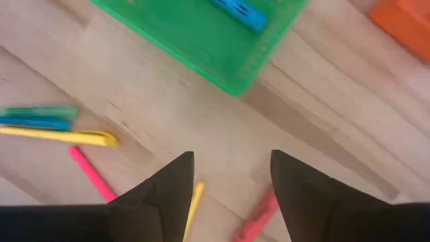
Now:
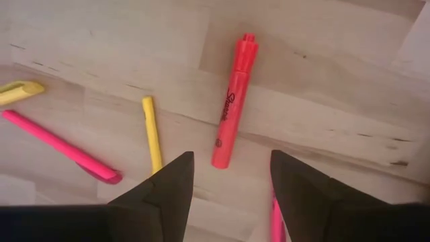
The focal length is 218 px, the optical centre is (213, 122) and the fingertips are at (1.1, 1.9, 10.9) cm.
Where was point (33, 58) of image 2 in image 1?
[123, 119]
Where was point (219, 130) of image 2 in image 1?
[245, 225]
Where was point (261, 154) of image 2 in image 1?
out of view
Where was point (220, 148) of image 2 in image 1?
[242, 239]
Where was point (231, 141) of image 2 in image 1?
[253, 237]
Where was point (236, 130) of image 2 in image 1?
[260, 231]
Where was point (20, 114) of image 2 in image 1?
[82, 153]
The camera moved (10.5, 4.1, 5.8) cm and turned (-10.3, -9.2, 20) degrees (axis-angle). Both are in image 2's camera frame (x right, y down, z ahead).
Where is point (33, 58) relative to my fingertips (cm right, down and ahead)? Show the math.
Match in image 1: (123, 119)
Lens distortion: small
With the camera's turn undone = (123, 119) rotated by (10.3, 9.2, -20) degrees = (158, 105)
Disparity in x = 158 - 33 = 125 px
Pixels from centre = 158 - 213 = -55 px
Depth = (focal length * move right - pixels from centre * move ahead) / disparity = (218 * 10.5 - (-55) * 5.8) / 125 = (2289 - (-319)) / 125 = 2608 / 125 = 20.9 cm
Right of the camera ~ -17.5 cm
Down from the camera ~ -6.2 cm
From the fingertips = (right, down, depth) - fingertips = (-17.5, -6.2, 20.9) - (1.1, 1.9, 10.9) = (-18.6, -8.1, 10.0) cm
Is that point where the fingertips would close? no
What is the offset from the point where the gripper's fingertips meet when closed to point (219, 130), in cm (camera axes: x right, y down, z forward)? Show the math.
Match in image 1: (245, 225)
Lens distortion: small
With the camera's turn undone = (245, 225) rotated by (10.3, 9.2, -20) degrees = (305, 162)
Disparity in x = 305 - 219 = 86 px
Pixels from centre = 305 - 213 = 92 px
Depth = (focal length * move right - pixels from centre * move ahead) / disparity = (218 * 10.5 - 92 * 5.8) / 86 = (2289 - 533.6) / 86 = 1755.4 / 86 = 20.4 cm
Right of the camera = (x - centre x) * depth / focal length = (219 - 213) * 20.4 / 218 = 0.6 cm
Down from the camera = (y - centre y) * depth / focal length = (130 - 122) * 20.4 / 218 = 0.7 cm
From the fingertips = (right, down, depth) - fingertips = (0.6, 0.7, 20.4) - (1.1, 1.9, 10.9) = (-0.5, -1.2, 9.5) cm
Is that point where the fingertips would close? no
